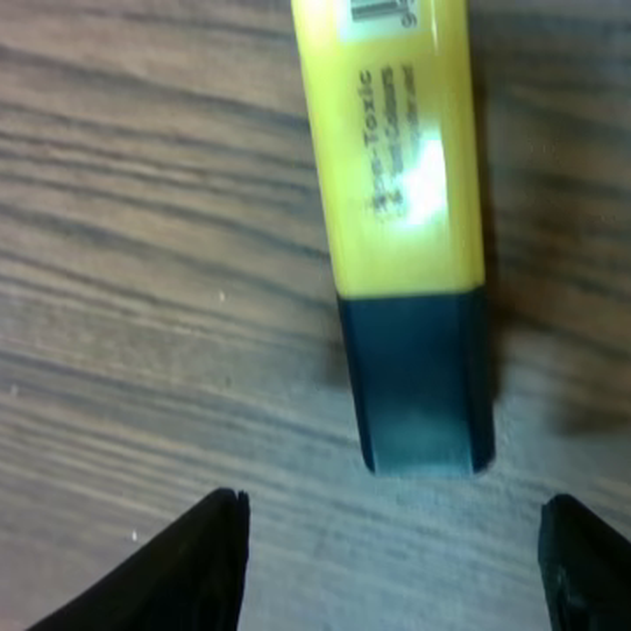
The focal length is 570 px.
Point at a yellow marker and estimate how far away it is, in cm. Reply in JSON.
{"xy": [381, 46], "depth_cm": 7.6}
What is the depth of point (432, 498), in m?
0.121
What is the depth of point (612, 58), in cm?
8.7
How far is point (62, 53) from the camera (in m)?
0.103
